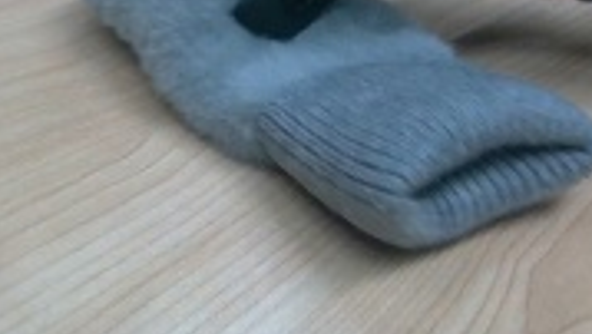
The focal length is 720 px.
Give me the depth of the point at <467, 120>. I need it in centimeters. 19.2 cm
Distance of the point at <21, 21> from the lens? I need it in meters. 0.315 m
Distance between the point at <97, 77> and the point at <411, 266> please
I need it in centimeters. 14.5 cm
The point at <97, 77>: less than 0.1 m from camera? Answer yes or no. no
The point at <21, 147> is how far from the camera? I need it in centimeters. 23.3 cm
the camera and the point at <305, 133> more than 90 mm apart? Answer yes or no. yes
